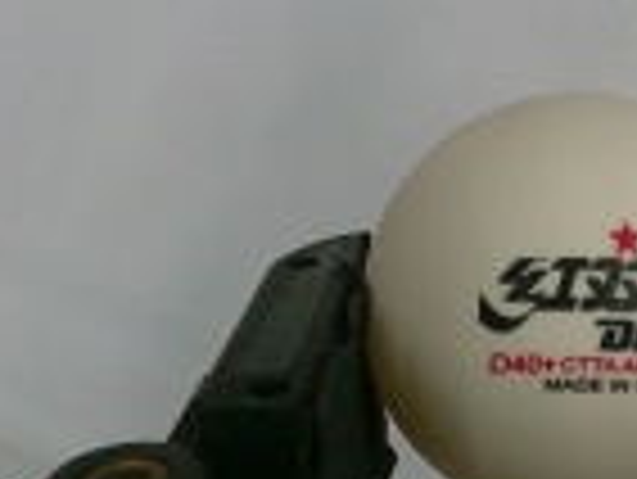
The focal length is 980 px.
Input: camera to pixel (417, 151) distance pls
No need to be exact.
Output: 12 inches.
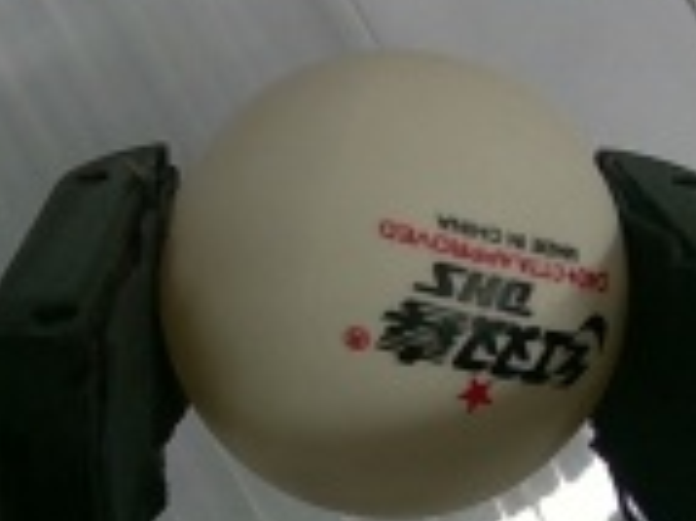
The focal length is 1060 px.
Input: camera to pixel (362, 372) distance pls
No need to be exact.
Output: 3 inches.
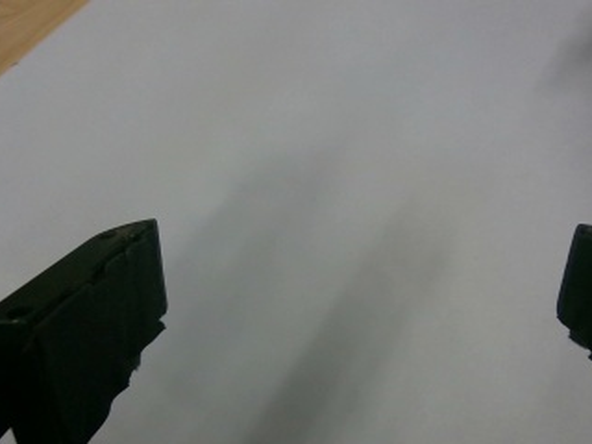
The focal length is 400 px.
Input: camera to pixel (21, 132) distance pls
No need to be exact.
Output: 11 inches.
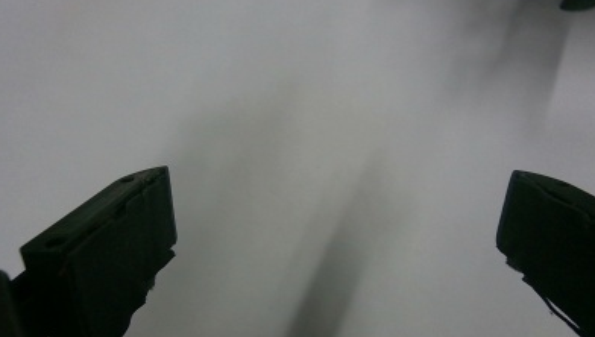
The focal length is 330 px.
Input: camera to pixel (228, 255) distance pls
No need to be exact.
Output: 7 inches.
